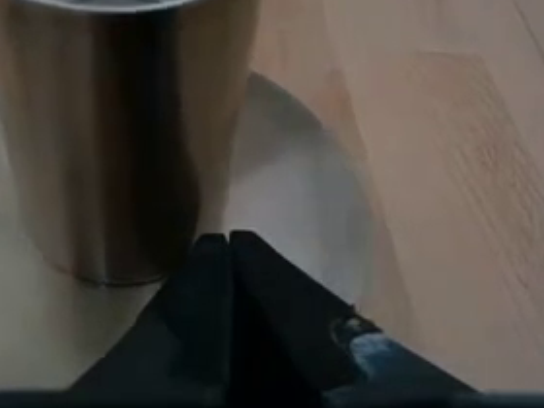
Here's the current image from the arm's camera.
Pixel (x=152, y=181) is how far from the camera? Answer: roughly 9.9 cm
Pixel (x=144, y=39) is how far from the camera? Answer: roughly 7.7 cm
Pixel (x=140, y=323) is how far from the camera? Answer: roughly 7.2 cm
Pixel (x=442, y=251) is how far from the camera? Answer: roughly 15.5 cm
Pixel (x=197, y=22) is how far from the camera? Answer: roughly 8.0 cm
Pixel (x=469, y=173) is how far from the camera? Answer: roughly 17.1 cm
